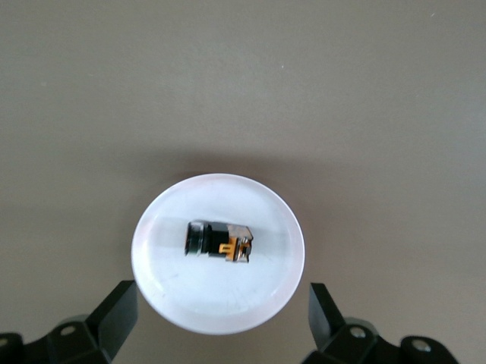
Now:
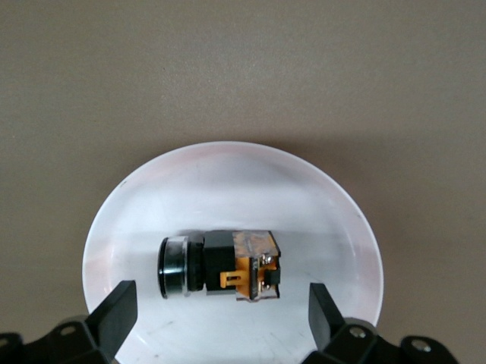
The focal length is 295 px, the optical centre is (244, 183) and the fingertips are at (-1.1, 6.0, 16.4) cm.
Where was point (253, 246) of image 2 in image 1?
[238, 232]
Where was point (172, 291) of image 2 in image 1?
[191, 252]
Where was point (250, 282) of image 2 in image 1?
[235, 251]
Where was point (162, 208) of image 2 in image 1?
[186, 205]
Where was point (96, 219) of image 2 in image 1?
[150, 205]
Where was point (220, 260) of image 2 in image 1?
[220, 238]
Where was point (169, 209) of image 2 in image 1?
[190, 206]
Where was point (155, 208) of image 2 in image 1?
[181, 204]
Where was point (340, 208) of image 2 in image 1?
[287, 219]
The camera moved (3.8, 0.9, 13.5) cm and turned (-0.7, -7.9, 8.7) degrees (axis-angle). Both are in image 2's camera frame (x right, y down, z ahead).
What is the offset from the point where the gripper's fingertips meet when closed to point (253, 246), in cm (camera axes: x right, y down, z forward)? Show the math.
In image 1: (238, 232)
Lens distortion: small
Corrected for the turn = (238, 232) rotated by (0.7, 7.9, -8.7) degrees = (286, 226)
Parallax in x = 286 - 253 = 33 px
Pixels from centre = 286 - 244 = 42 px
Depth = (focal length * move right - pixels from centre * move ahead) / parallax = (295 * 3.8 - 42 * 13.5) / 33 = (1121 - 567) / 33 = 554 / 33 = 16.8 cm
Right of the camera = (x - centre x) * depth / focal length = (253 - 244) * 16.8 / 295 = 0.5 cm
Down from the camera = (y - centre y) * depth / focal length = (246 - 183) * 16.8 / 295 = 3.6 cm
From the fingertips = (right, down, depth) - fingertips = (0.5, 3.6, 16.8) - (-1.1, 6.0, 16.4) = (1.6, -2.4, 0.4) cm
Between the fingers? no
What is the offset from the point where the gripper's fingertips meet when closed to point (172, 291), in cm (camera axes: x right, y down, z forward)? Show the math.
In image 1: (191, 252)
Lens distortion: small
Corrected for the turn = (191, 252) rotated by (0.7, 7.9, -8.7) degrees = (243, 251)
Parallax in x = 243 - 172 = 71 px
Pixels from centre = 243 - 244 = -1 px
Depth = (focal length * move right - pixels from centre * move ahead) / parallax = (295 * 3.8 - (-1) * 13.5) / 71 = (1121 - (-13.5)) / 71 = 1134.5 / 71 = 16.0 cm
Right of the camera = (x - centre x) * depth / focal length = (172 - 244) * 16.0 / 295 = -3.9 cm
Down from the camera = (y - centre y) * depth / focal length = (291 - 183) * 16.0 / 295 = 5.9 cm
From the fingertips = (right, down, depth) - fingertips = (-3.9, 5.9, 16.0) - (-1.1, 6.0, 16.4) = (-2.8, -0.1, -0.4) cm
Between the fingers? maybe
